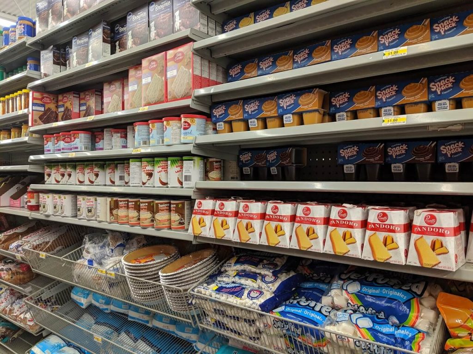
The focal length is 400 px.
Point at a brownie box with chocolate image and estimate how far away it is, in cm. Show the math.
Location: (137, 26)
Endpoints: (134, 47), (140, 6)
Size in the image = √((140 − 134)² + (47 − 6)²) = 41 px
True size ≈ 15.6 cm
Depth = focal length × true size / size in the image = 400 × 15.6 / 41 = 152.2 cm
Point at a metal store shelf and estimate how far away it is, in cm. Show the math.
Location: (114, 62)
Endpoints: (27, 87), (202, 32)
Size in the image = √((202 − 27)² + (87 − 32)²) = 183 px
True size ≈ 72.5 cm
Depth = focal length × true size / size in the image = 400 × 72.5 / 183 = 158.5 cm
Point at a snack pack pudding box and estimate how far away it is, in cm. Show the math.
Location: (402, 97)
Endpoints: (375, 102), (427, 93)
Size in the image = √((427 − 375)² + (102 − 93)²) = 53 px
True size ≈ 13.0 cm
Depth = focal length × true size / size in the image = 400 × 13.0 / 53 = 98.1 cm
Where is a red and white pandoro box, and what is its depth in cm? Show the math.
Location: (436, 240)
Endpoints: (429, 209), (443, 269)
Size in the image = √((443 − 429)² + (269 − 209)²) = 62 px
True size ≈ 13.6 cm
Depth = focal length × true size / size in the image = 400 × 13.6 / 62 = 87.7 cm
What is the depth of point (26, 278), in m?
2.038
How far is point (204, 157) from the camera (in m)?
1.331
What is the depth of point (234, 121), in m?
1.246
